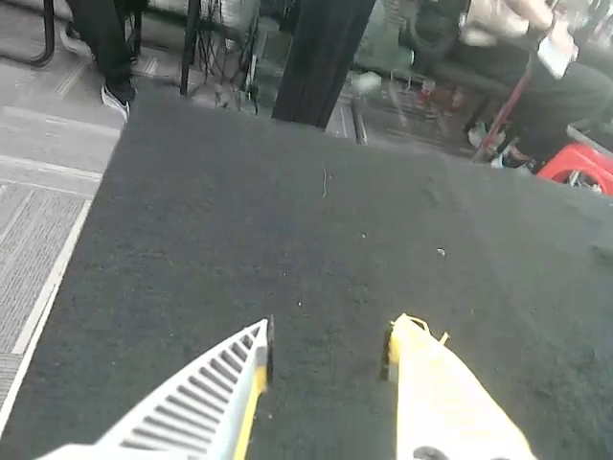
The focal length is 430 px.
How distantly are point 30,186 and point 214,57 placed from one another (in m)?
0.899

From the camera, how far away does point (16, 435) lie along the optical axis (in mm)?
178

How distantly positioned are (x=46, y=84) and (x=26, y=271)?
0.650 meters

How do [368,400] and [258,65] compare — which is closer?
[368,400]

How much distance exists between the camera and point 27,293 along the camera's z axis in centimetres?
83.9

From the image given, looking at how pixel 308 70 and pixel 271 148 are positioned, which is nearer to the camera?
pixel 271 148

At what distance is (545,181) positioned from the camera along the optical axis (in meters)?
0.432

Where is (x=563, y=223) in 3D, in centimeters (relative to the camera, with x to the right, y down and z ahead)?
(23.8, -0.1, 38.9)

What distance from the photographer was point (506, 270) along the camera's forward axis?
1.067ft

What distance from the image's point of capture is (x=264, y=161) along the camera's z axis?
0.334 meters

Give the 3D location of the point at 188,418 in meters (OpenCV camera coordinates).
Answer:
(-0.021, 0.037, 0.084)

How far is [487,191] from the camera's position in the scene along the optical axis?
0.390m

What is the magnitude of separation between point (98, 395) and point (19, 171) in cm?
101.6

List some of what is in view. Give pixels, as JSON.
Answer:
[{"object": "red stool", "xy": [579, 168]}]

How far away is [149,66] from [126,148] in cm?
137.7

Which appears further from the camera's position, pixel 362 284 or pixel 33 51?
pixel 33 51

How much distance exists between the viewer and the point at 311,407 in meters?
0.218

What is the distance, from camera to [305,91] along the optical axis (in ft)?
3.748
